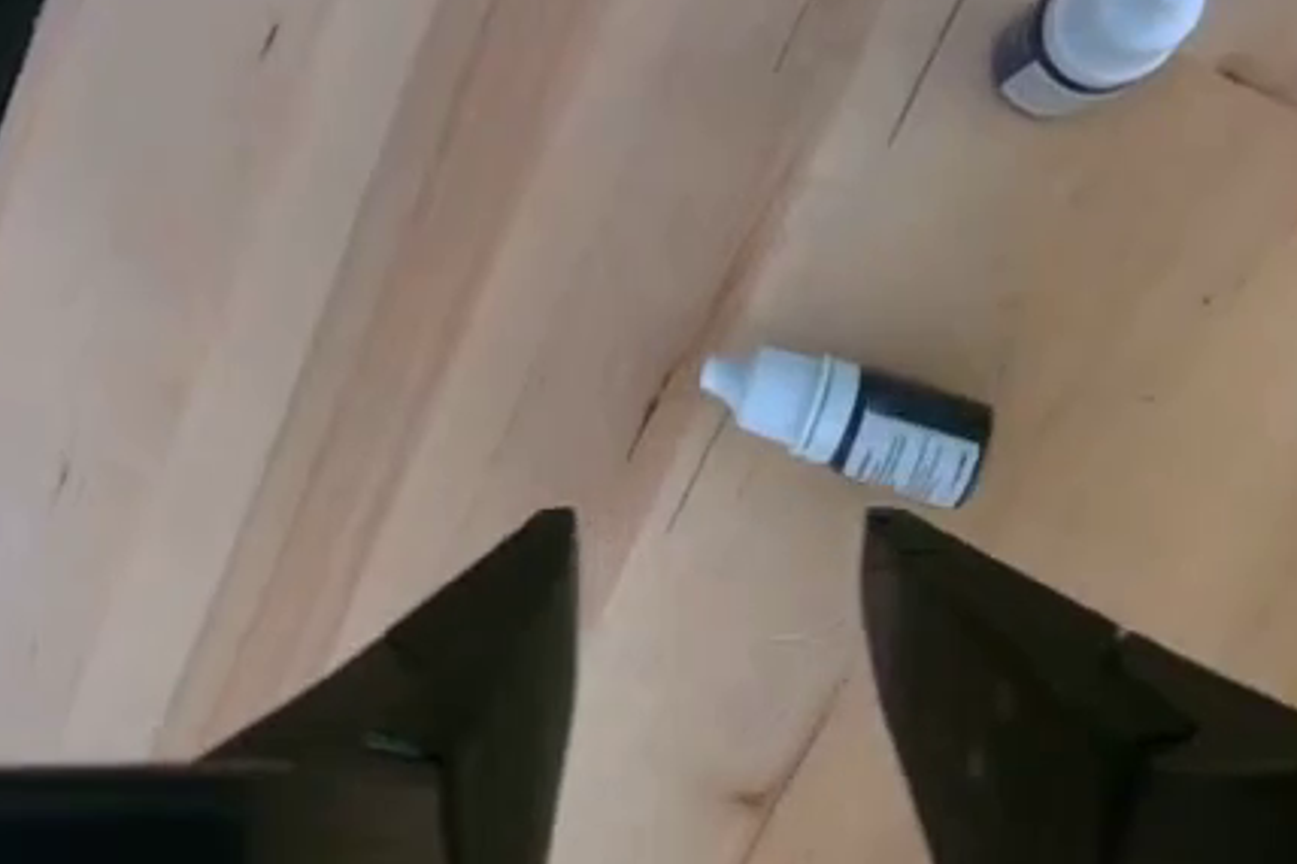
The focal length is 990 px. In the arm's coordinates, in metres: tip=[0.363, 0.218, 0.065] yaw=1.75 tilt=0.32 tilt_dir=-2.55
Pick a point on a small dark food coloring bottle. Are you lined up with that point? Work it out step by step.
Small dark food coloring bottle: at (859, 425)
Going straight down, the gripper lands at: (754, 469)
Error right in the picture ~ 0.017 m
Error up in the picture ~ 0.010 m
Picture right, in the arm's axes = (cos(yaw), sin(yaw)) = (cos(1.75), sin(1.75)) = (-0.178, 0.984)
Picture up, in the arm's axes = (-sin(yaw), cos(yaw)) = (-0.984, -0.178)
Move = error right * picture right + error up * picture up = 0.017 * (-0.178, 0.984) + 0.010 * (-0.984, -0.178) = (-0.013, 0.015) m
New position = tip + move = (0.363, 0.218) + (-0.013, 0.015) = (0.350, 0.233) m
Length of the move = sqrt((-0.013)**2 + 0.015**2) = 0.01985 m
Lined up (within 0.02 m)? 0.01985 < 0.02, so yes
